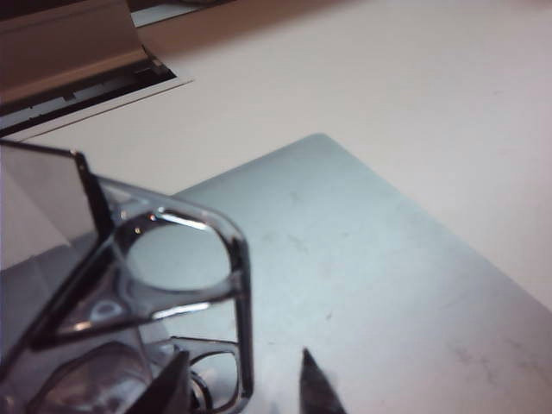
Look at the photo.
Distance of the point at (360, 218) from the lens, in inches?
8.5 in
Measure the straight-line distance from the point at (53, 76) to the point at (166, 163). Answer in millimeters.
204 mm
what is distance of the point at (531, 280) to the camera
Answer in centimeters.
20.8 cm
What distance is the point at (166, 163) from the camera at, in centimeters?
28.9 cm
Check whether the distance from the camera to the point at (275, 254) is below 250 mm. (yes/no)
yes
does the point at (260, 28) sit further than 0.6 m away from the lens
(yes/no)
no
